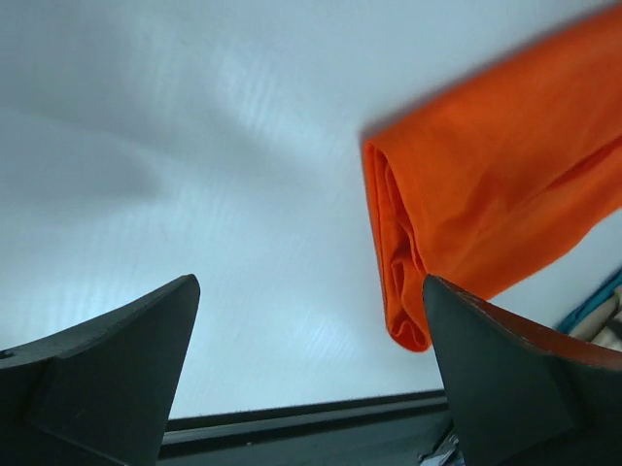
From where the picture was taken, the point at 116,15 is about 0.133 metres away.
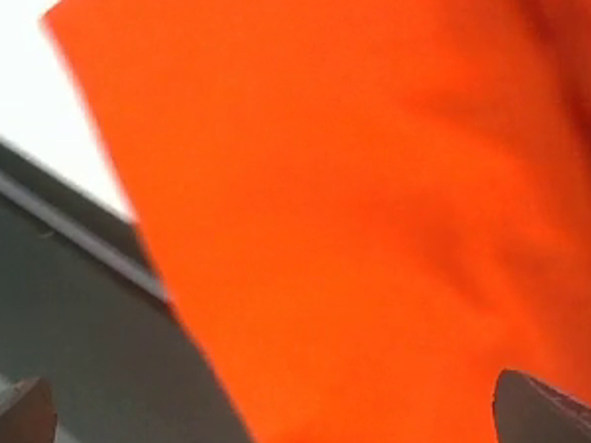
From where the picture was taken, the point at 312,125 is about 0.256 metres away.
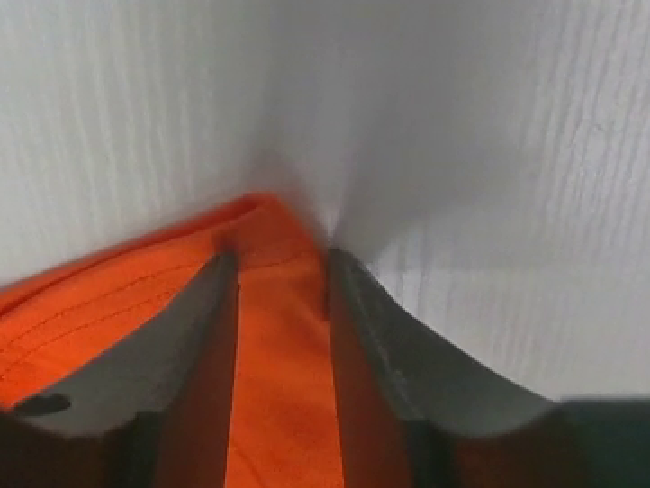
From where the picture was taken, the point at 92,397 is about 0.076 metres away.
